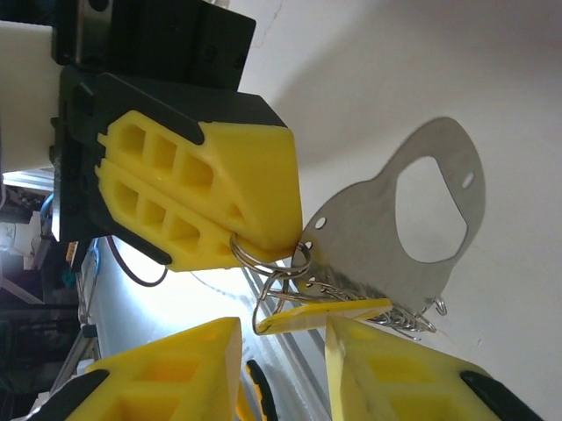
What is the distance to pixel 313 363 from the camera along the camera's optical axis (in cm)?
31.9

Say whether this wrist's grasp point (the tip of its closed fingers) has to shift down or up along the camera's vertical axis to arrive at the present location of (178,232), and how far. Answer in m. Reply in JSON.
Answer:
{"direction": "up", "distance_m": 0.026}

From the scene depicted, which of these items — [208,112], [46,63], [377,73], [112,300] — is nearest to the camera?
[208,112]

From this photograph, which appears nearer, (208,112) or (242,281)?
(208,112)

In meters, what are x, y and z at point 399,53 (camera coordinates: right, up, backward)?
(0.106, 0.138, -0.302)

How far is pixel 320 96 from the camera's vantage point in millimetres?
363

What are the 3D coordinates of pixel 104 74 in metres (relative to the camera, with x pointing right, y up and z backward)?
(-0.054, 0.041, -0.104)

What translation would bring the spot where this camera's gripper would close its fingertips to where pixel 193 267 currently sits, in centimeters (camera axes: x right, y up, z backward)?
(-2.9, 1.5, -1.6)

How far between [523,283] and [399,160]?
0.124 meters

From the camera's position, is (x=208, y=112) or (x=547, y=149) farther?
(x=547, y=149)

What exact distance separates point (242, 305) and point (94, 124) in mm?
322

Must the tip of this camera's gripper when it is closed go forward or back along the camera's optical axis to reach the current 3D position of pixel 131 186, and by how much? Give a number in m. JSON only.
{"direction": "forward", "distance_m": 0.018}

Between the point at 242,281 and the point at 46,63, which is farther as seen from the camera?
the point at 242,281

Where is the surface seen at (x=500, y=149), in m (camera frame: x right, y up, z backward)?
(0.152, 0.042, -0.234)

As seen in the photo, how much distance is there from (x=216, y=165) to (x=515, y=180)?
22.0cm

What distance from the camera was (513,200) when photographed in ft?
0.738

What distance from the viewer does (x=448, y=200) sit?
0.255m

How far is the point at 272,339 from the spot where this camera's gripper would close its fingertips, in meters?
0.284

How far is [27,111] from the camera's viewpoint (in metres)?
0.130

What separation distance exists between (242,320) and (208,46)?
0.326 meters

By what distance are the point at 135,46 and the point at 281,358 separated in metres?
0.310

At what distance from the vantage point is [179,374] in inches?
2.79

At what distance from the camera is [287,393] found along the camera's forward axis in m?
0.335

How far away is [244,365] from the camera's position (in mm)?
386

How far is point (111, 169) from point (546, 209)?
0.242m

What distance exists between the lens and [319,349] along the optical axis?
317 mm

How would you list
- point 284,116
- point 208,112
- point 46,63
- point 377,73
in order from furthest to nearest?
1. point 284,116
2. point 377,73
3. point 46,63
4. point 208,112
